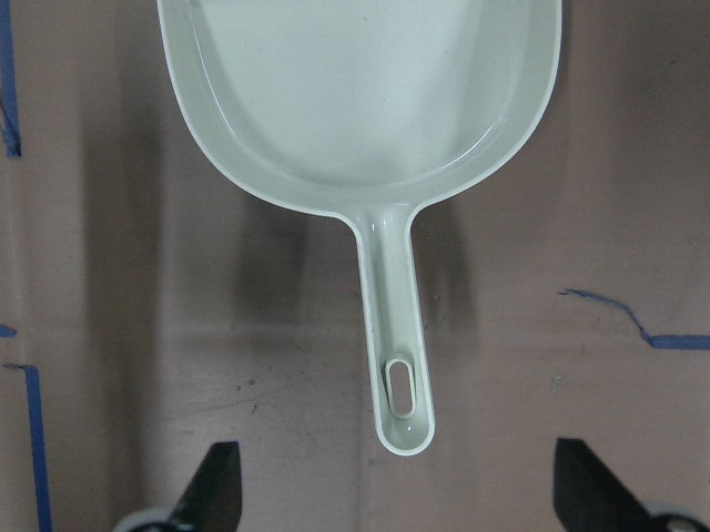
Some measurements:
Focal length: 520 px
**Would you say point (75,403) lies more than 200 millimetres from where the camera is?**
Yep.

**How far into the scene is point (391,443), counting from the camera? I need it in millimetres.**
265 millimetres.

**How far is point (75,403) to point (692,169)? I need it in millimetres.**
452 millimetres.

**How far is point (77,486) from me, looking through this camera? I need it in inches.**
15.0 inches.

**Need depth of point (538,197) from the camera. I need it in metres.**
0.338 metres.

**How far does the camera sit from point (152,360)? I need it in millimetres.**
366 millimetres.

